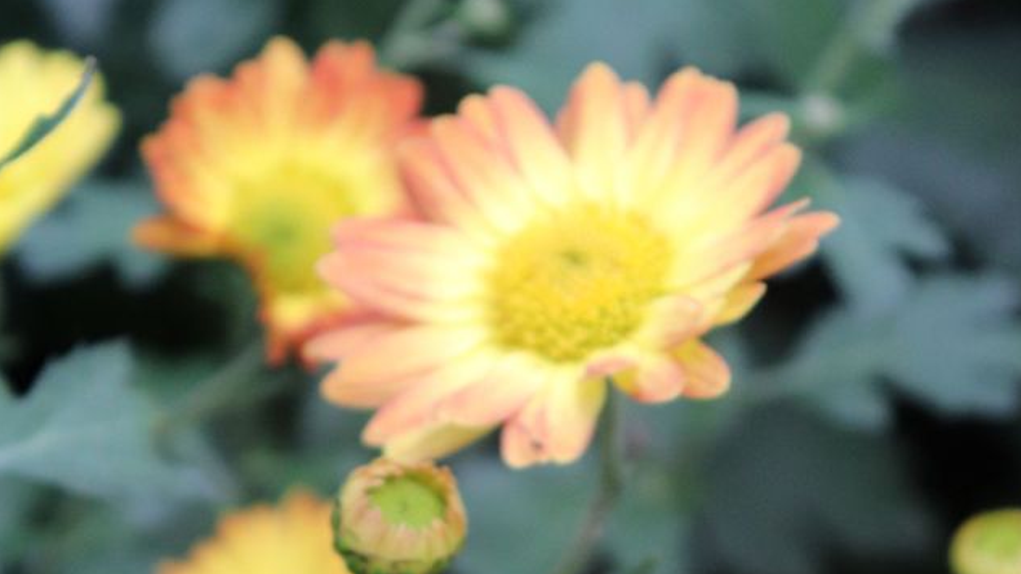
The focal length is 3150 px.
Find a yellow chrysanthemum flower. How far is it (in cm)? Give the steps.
Pixel: (560, 263)
Edge pixels: (326, 387), (787, 145)
Size in the image = sqrt((787 - 326)^2 + (387 - 145)^2) = 521 px
Physical size: about 5.3 cm
Distance = focal length * physical size / size in the image = 3150 * 5.3 / 521 = 32.0 cm
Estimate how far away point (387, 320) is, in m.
0.33
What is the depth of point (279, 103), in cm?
39.7
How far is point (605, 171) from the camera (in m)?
0.33
